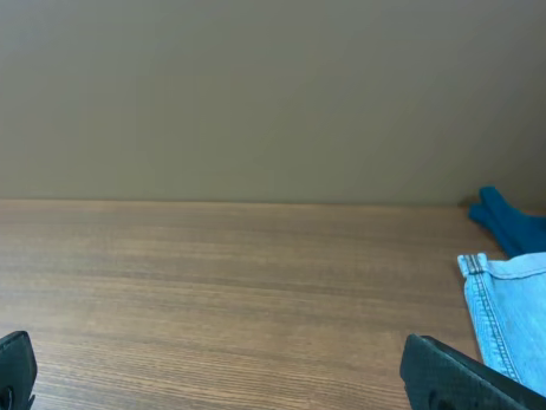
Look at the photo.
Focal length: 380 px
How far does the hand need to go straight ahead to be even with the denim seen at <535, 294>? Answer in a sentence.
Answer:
Along the gripper's pointing direction, the denim seen at <535, 294> lies ahead of the fingertips by 23.2 cm.
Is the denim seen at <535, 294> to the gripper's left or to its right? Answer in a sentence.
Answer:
The lateral correction needed for the denim seen at <535, 294> is to the right.
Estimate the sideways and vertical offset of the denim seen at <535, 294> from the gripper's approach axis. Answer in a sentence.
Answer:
To center the denim seen at <535, 294> on the tool axis, the gripper moves 29.9 cm to the right and 15.6 cm down.
